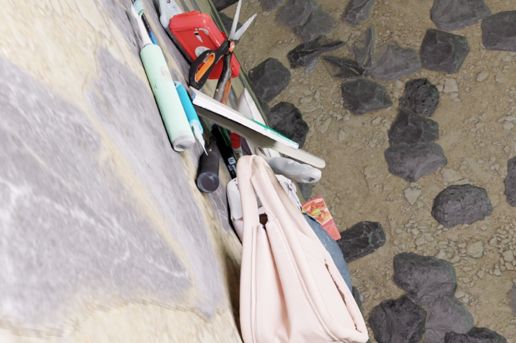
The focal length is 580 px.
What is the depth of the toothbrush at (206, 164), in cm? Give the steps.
Edge pixels: (211, 135), (210, 193)
Real span across the view ≈ 7.6 cm
Apparent span = √((211 - 210)² + (193 - 135)²) = 58 px
Distance from the camera = focal length × real span / apparent span = 580 × 7.6 / 58 = 76.0 cm
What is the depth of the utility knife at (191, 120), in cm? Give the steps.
Edge pixels: (178, 81), (206, 152)
Real span across the view ≈ 9.2 cm
Apparent span = √((206 - 178)² + (152 - 81)²) = 76 px
Distance from the camera = focal length × real span / apparent span = 580 × 9.2 / 76 = 70.2 cm
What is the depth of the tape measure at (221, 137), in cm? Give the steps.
Edge pixels: (217, 125), (229, 151)
Real span across the view ≈ 5.0 cm
Apparent span = √((229 - 217)² + (151 - 125)²) = 29 px
Distance from the camera = focal length × real span / apparent span = 580 × 5.0 / 29 = 100.0 cm
